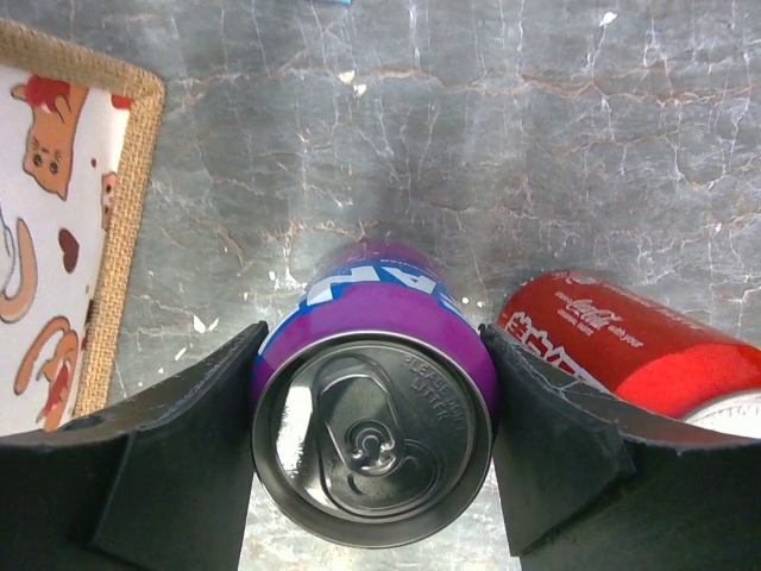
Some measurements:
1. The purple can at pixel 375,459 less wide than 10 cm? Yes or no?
Yes.
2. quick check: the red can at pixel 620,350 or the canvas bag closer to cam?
The red can.
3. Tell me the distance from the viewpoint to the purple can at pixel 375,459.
Approximately 10.3 cm.
